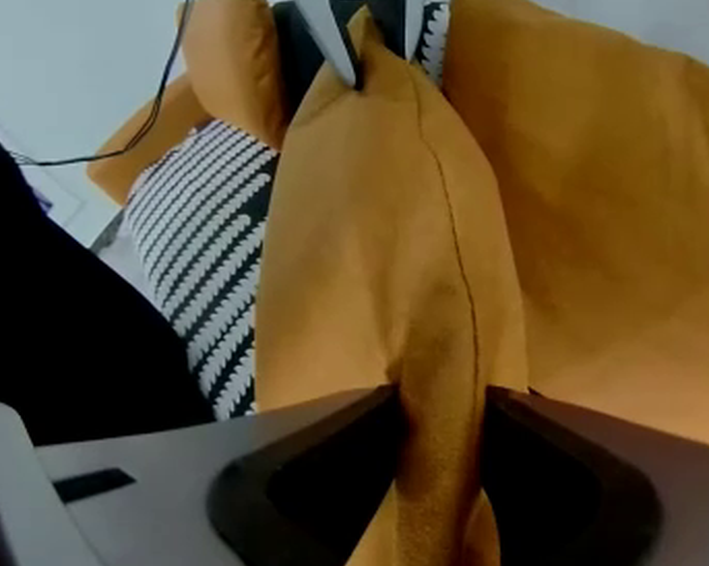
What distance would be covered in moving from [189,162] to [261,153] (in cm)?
29.2

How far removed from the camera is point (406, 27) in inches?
7.96

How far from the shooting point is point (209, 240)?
700mm

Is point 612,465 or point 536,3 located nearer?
point 612,465

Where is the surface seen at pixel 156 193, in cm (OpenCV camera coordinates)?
(-61.0, -24.5, 89.3)

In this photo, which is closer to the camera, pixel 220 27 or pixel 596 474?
pixel 596 474

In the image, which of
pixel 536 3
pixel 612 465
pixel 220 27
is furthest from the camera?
pixel 220 27

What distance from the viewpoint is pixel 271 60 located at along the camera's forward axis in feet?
1.899

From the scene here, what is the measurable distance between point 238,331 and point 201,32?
0.686 metres

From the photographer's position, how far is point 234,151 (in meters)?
0.801

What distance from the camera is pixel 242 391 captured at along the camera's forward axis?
55.3 centimetres

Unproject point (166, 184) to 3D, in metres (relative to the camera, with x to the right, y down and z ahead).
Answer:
(-0.573, -0.268, 0.884)

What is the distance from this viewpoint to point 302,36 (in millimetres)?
530

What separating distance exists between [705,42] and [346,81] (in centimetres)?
35.3

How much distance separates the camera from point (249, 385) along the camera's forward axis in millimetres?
552

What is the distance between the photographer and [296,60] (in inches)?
23.28

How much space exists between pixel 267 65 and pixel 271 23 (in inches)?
3.45

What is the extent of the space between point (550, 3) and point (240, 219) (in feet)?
2.241

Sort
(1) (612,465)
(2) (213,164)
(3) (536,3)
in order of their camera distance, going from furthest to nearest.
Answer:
(2) (213,164), (3) (536,3), (1) (612,465)

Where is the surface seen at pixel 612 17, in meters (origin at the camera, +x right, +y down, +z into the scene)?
(0.253, -0.273, 0.175)

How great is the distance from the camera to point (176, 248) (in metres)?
0.741

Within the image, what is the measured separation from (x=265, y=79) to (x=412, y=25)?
53.0 cm

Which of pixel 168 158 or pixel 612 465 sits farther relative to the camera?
pixel 168 158
